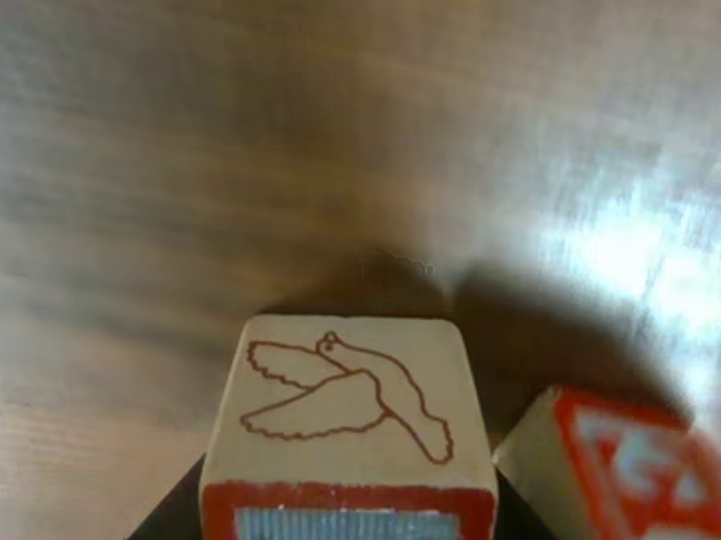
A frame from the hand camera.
> Depth-wise, the spot at (x=624, y=443) or the spot at (x=215, y=66): which comes first?
The spot at (x=215, y=66)
> I want to know how far the spot at (x=555, y=201) is from the camera.
8.1 centimetres
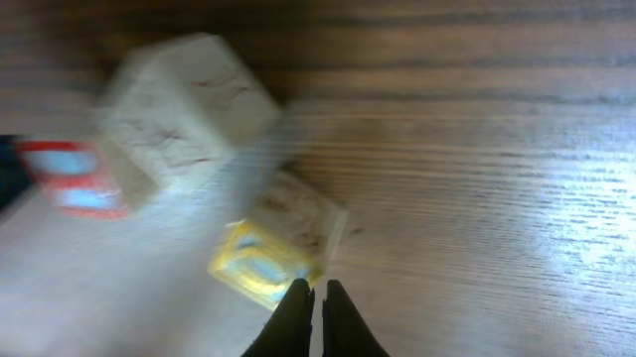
> I want to know how far the spot at (x=466, y=92) is from the camera.
8.5 centimetres
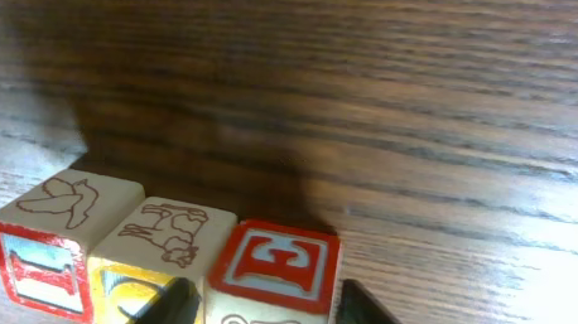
> I want to know how far the spot at (x=408, y=27) is from the camera.
9.0 centimetres
